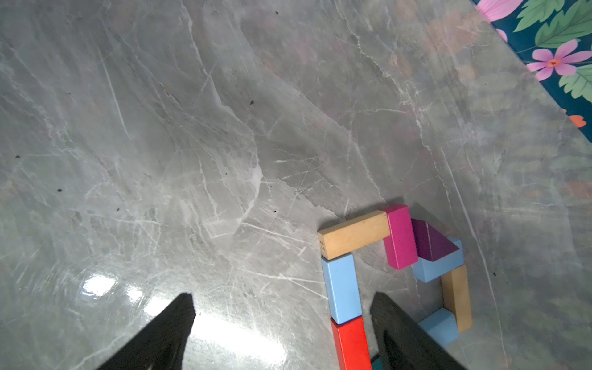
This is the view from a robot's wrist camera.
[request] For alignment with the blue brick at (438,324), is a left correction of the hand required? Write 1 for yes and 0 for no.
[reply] 0
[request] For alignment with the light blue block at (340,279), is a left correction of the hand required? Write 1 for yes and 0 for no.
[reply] 0
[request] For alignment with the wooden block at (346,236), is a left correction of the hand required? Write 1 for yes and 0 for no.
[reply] 0
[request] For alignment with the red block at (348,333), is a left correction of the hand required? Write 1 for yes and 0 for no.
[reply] 0
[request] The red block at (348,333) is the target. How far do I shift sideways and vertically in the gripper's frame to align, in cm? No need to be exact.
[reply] 6 cm right; 13 cm down
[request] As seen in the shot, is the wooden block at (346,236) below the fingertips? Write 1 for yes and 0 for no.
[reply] 0
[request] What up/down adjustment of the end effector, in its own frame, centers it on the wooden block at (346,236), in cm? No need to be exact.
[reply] 5 cm down
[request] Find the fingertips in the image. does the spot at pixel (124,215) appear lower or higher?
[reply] higher
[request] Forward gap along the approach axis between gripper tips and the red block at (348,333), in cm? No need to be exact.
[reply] 6 cm
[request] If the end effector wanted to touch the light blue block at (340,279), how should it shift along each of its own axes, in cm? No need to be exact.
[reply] 5 cm right; 8 cm down; 8 cm forward
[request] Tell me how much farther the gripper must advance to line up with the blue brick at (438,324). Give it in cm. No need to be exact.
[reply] 8 cm
